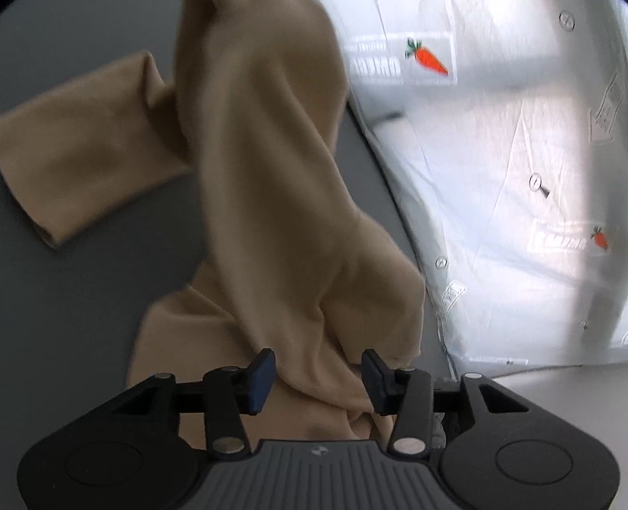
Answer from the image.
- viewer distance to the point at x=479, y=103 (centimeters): 37.2
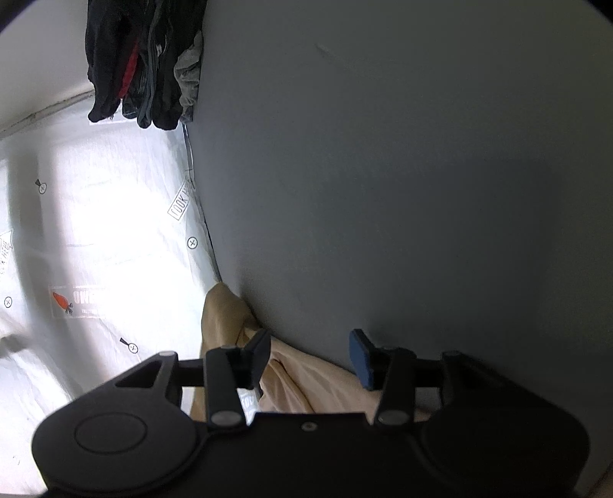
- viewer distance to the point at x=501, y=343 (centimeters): 8.0
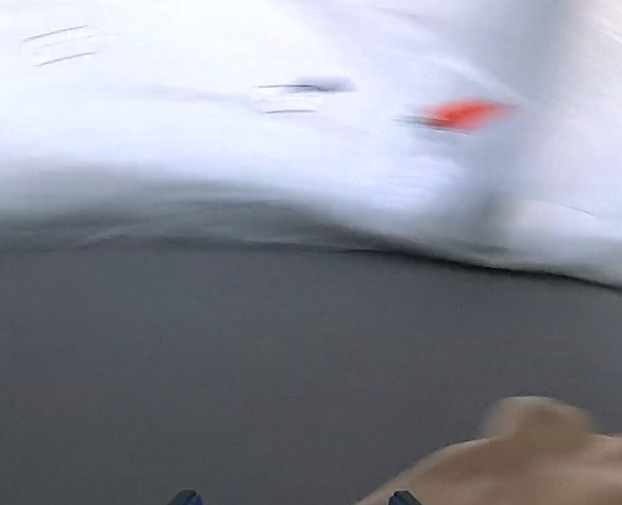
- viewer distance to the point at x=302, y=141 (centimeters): 42.9
